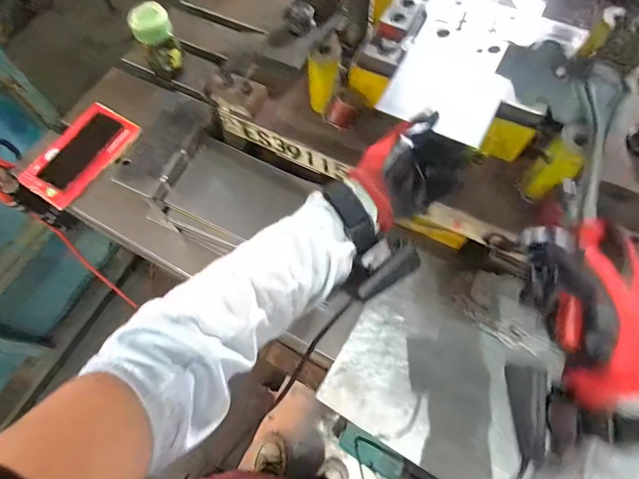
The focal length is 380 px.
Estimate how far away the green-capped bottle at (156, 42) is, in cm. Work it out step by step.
Opposite edges: (140, 2), (174, 79)
Real size ≈ 15.4 cm
Size in pixels = √((174 − 140)² + (79 − 2)²) = 84 px
Depth = focal length × real size ÷ size in pixels = 380 × 15.4 ÷ 84 = 69.7 cm
